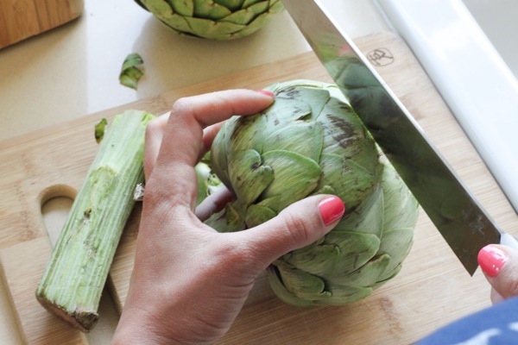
| lens-to-small green leaf piece @ (131, 71) distance | 766 millimeters |
| larger camera distance the surface at (211, 276) or the surface at (64, 122) | The surface at (64, 122) |
| the surface at (169, 239) observed depth | 598 millimeters |
| the surface at (15, 238) depth value | 687 millimeters |
| Distance (the small green leaf piece @ (131, 71), the surface at (64, 122)) | 65 millimeters |
